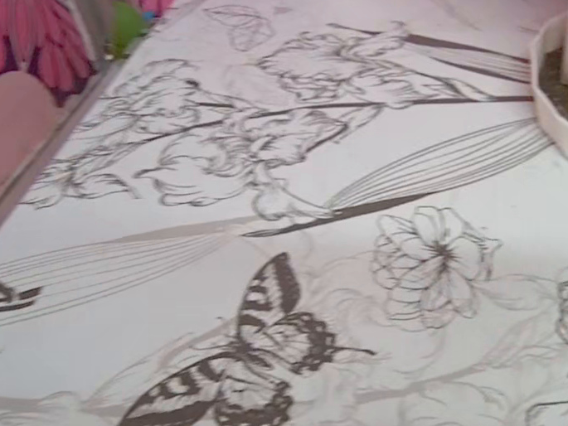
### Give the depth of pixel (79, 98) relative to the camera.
19.1 in

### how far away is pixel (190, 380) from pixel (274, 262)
2.3 in

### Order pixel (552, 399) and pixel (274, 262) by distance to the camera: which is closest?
pixel (552, 399)

